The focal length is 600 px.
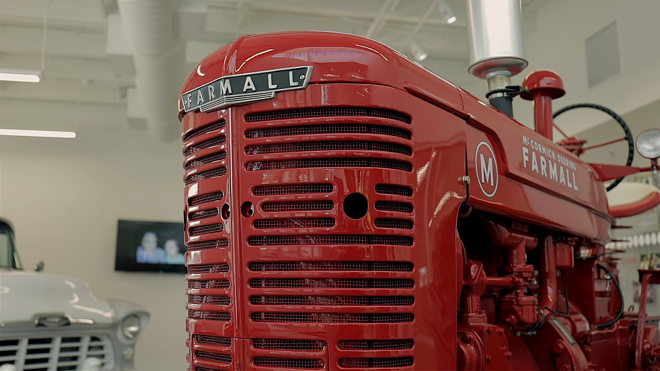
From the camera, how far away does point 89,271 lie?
9.89 metres

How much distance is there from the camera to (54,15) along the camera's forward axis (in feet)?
26.7

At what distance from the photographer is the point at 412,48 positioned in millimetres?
8766

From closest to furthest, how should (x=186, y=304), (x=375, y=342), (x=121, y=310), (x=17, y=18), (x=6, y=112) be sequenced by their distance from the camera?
(x=375, y=342) → (x=186, y=304) → (x=121, y=310) → (x=17, y=18) → (x=6, y=112)

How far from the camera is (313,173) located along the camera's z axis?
1.77 m

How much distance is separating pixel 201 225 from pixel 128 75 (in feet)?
21.1

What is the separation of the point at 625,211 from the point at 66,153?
9.00 meters

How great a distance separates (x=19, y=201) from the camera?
9914 millimetres

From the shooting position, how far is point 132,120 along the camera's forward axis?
9.61 meters

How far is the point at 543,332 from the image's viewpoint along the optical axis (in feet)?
9.00

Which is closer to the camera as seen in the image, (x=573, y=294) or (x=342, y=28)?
(x=573, y=294)

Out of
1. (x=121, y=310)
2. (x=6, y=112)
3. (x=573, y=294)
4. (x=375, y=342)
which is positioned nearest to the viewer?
(x=375, y=342)

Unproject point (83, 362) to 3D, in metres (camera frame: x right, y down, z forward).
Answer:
(-1.82, 1.31, 4.44)

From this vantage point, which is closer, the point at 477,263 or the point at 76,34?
the point at 477,263

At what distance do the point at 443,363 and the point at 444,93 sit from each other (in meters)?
0.90

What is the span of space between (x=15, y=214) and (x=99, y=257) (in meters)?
1.51

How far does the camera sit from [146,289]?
10062 mm

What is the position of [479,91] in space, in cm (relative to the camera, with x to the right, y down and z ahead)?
(274, -172, 1106)

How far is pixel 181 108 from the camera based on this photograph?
2150 millimetres

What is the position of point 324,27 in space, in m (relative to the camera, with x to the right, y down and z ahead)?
(-0.08, -2.32, 8.88)

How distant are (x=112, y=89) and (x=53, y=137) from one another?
4.30 ft

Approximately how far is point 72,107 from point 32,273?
6669mm
